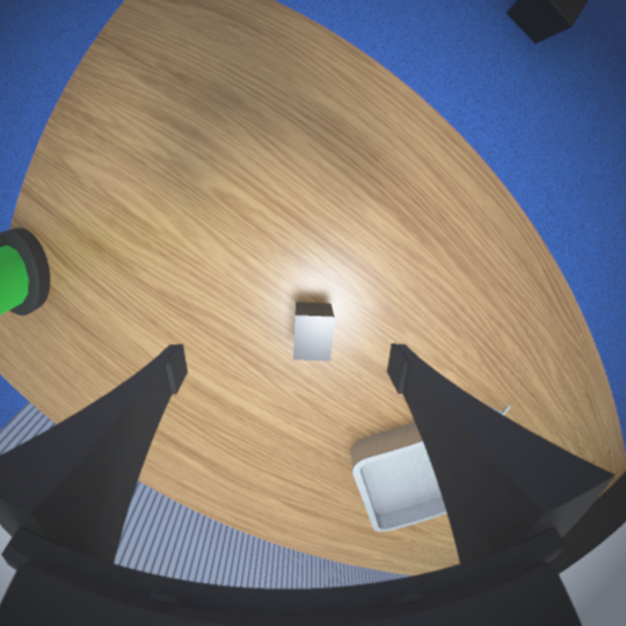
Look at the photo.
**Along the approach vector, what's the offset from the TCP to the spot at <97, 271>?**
13.1 cm.

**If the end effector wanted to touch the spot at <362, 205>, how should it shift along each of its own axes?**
Right 5.4 cm, up 5.5 cm, forward 12.1 cm.

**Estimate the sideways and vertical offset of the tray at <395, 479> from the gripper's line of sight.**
Right 13.1 cm, down 23.8 cm.

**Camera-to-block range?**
21.9 cm.

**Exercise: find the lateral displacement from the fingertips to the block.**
Right 1.9 cm.

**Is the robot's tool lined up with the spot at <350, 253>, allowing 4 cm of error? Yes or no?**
No.

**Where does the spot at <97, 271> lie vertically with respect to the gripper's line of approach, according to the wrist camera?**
Up 0.6 cm.

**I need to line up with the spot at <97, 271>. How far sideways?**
Left 16.7 cm.

